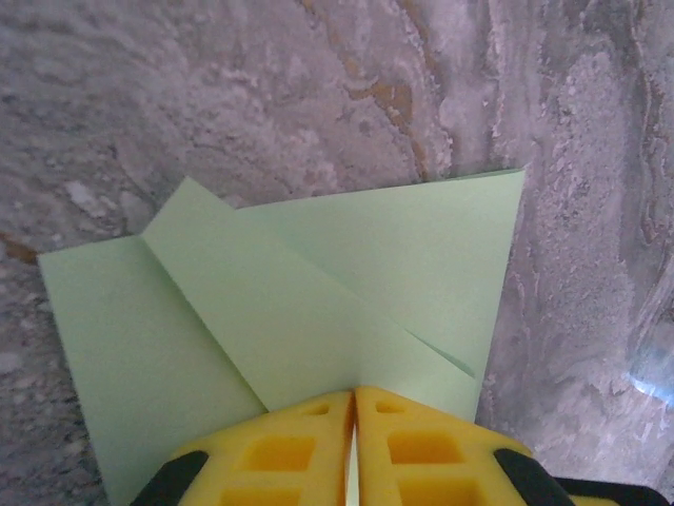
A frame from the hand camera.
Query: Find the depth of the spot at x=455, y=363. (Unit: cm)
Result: 11.1cm
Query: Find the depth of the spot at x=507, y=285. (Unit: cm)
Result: 11.8cm
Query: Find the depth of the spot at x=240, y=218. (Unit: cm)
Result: 6.2cm
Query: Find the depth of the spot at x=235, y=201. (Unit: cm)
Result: 6.1cm
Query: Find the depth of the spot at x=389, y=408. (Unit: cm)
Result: 7.9cm
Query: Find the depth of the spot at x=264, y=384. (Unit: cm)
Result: 7.5cm
